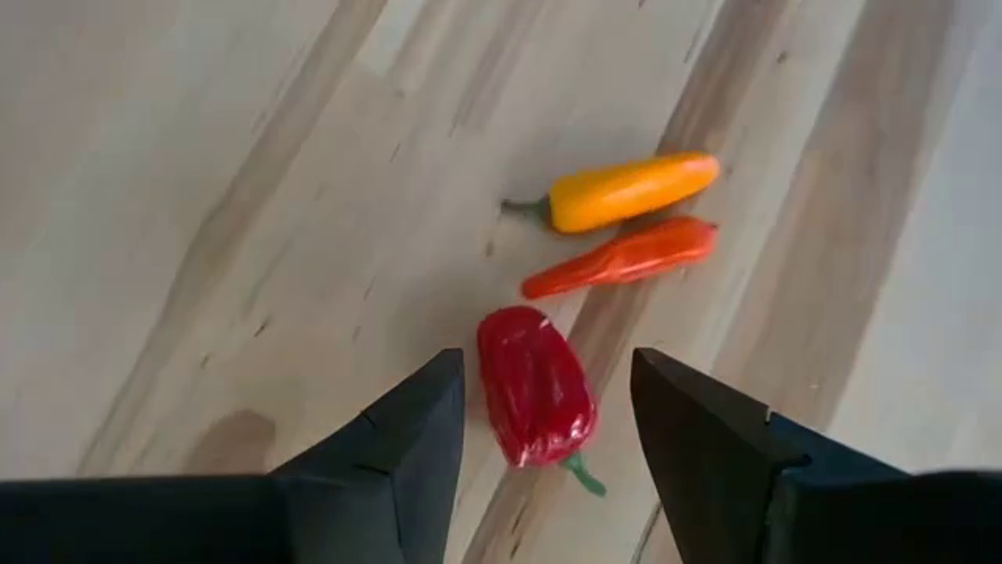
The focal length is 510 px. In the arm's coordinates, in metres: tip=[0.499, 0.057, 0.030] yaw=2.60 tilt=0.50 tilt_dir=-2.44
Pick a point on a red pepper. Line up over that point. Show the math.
Red pepper: at (534, 386)
Going straight down, the gripper lands at: (541, 366)
Gap right in the picture ≈ -0.002 m
Gap up in the picture ≈ -0.005 m
Picture right, in the arm's axes = (cos(yaw), sin(yaw)) = (cos(2.60), sin(2.60)) = (-0.857, 0.516)
Picture up, in the arm's axes = (-sin(yaw), cos(yaw)) = (-0.516, -0.857)
Move = gap right · picture right + gap up · picture up = -0.002 · (-0.857, 0.516) + (-0.005) · (-0.516, -0.857) = (0.004, 0.003) m
New position = tip + move = (0.499, 0.057) + (0.004, 0.003) = (0.503, 0.060) m
Length of the move = √(0.004² + 0.003²) = 0.005 m
Lined up before moving (within 0.02 m)? 0.005 < 0.02, so yes
